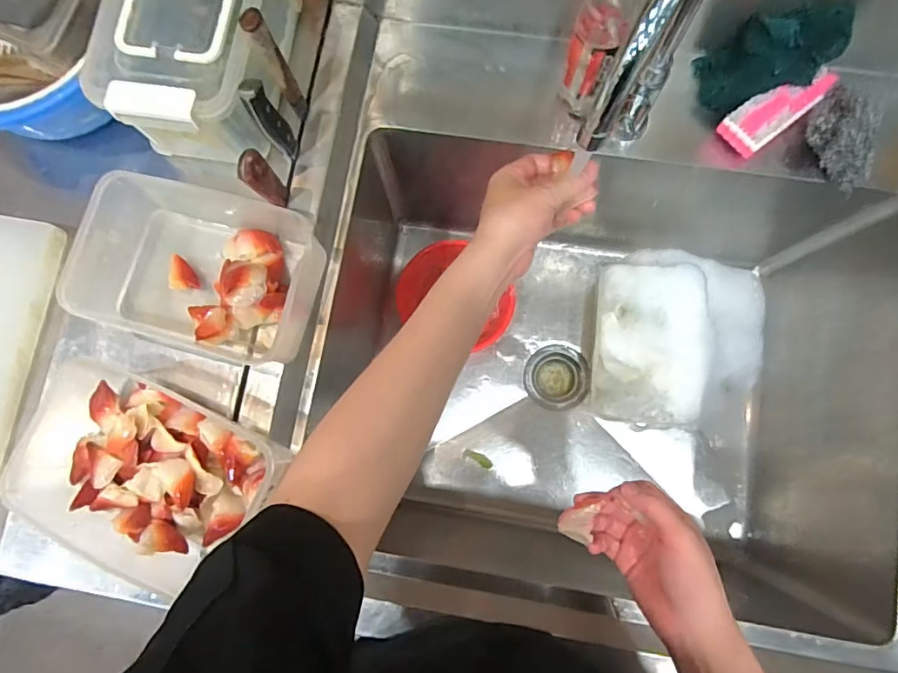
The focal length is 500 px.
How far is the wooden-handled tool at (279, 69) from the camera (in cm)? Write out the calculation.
Edges: (244, 10), (308, 112)
True size across the line of sight ≈ 13.3 cm
Size in pixels = √((308 − 244)² + (112 − 10)²) = 120 px
Distance from the camera = focal length × true size ÷ size in pixels = 500 × 13.3 ÷ 120 = 55.4 cm
